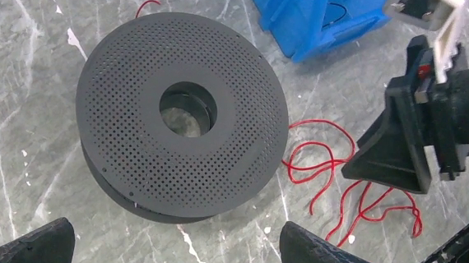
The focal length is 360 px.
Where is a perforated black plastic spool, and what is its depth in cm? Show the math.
Pixel: (177, 177)
Opposite edges: (147, 16), (214, 215)
Size in pixels = sqrt((214 - 147)^2 + (215 - 16)^2) = 210 px
Real size ≈ 19.7 cm
Depth = focal length * real size / size in pixels = 360 * 19.7 / 210 = 33.8 cm
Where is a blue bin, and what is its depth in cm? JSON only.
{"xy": [318, 16], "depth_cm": 36.1}
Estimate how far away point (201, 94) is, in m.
0.347
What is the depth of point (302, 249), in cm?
11.7
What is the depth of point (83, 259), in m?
0.341
